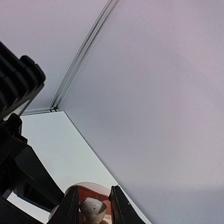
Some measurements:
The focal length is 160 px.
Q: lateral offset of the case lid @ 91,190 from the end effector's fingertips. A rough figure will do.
left: 2 millimetres
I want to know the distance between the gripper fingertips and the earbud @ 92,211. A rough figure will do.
14 millimetres
